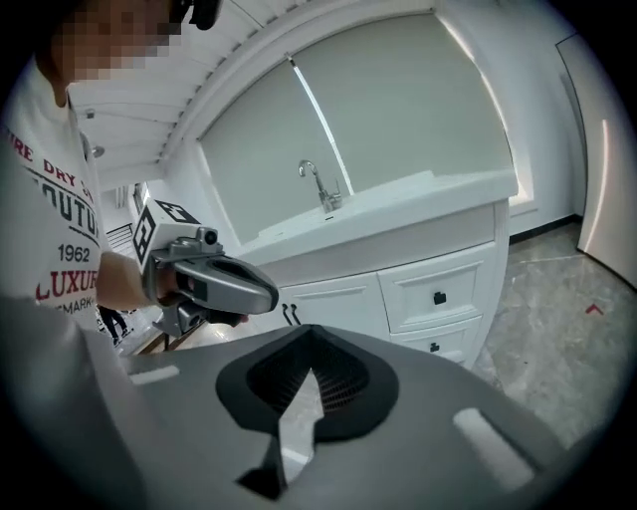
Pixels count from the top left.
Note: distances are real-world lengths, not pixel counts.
Euclidean distance the spot at (416, 145) to the spot at (339, 156): 71.9 centimeters
distance camera to the spot at (427, 217): 23.8 centimeters
the spot at (372, 218) depth from viewpoint: 27.3 centimeters
camera depth of the spot at (339, 156): 129.6 centimeters
the spot at (372, 218) → the spot at (427, 217) length: 10.4 centimeters
range to the spot at (446, 288): 30.6 centimeters
range to the spot at (369, 144): 116.9 centimeters
